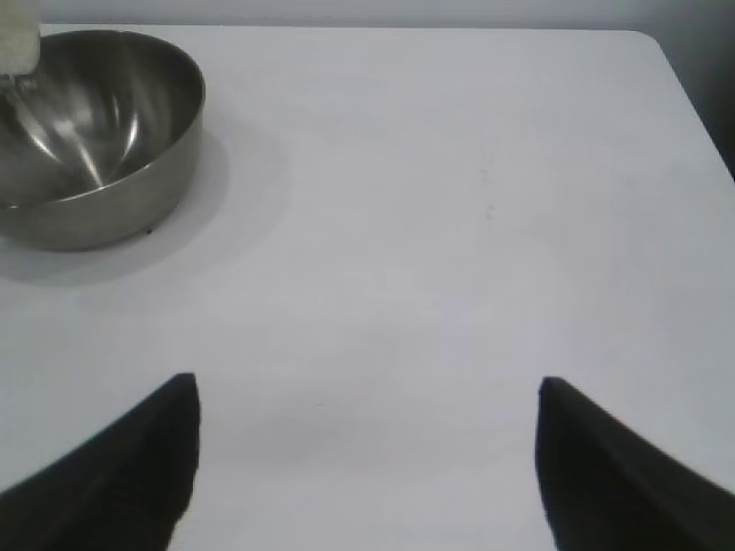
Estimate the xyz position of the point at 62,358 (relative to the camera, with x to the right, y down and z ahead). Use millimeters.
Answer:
(-192, 60, 370)

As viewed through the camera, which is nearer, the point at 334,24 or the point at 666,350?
the point at 666,350

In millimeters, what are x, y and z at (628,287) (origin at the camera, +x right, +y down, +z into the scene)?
(175, 17, 404)

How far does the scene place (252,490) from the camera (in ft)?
1.04

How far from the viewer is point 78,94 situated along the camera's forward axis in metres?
0.47

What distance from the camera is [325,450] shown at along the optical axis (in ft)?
1.08

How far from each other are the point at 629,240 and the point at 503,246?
9.2 centimetres

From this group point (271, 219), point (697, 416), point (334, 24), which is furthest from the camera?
point (334, 24)

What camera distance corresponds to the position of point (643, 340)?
37.7 cm

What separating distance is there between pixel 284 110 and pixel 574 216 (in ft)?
0.88

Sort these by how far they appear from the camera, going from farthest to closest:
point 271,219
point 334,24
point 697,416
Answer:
point 334,24 → point 271,219 → point 697,416

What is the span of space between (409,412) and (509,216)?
181 mm

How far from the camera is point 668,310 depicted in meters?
0.39

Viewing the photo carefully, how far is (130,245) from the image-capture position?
1.411ft

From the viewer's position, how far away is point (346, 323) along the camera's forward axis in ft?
1.26

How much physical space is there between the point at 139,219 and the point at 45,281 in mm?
82

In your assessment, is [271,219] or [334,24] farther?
[334,24]

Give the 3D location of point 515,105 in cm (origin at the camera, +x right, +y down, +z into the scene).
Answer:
(13.1, -14.4, 53.9)

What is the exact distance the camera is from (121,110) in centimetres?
47.9

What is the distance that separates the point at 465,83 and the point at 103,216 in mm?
350

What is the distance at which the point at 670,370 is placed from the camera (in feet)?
1.19

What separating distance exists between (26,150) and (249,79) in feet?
0.67
